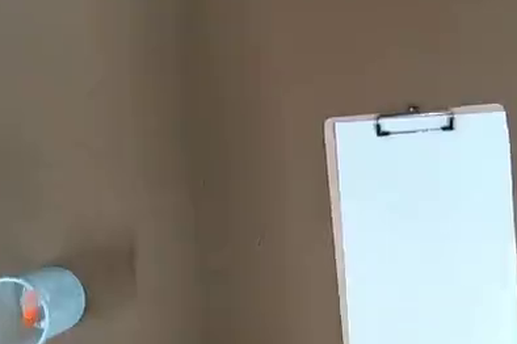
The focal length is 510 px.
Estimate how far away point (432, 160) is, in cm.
62.6
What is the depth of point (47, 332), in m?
0.54
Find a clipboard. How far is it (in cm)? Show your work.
Position in the image: (421, 196)
Edge pixels: (334, 241), (515, 227)
Span in pixels = √((515 − 334)² + (241 − 227)²) = 182 px
Actual span ≈ 22.3 cm
Depth = focal length × actual span / span in pixels = 510 × 22.3 / 182 = 62.5 cm
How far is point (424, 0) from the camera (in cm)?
63.2
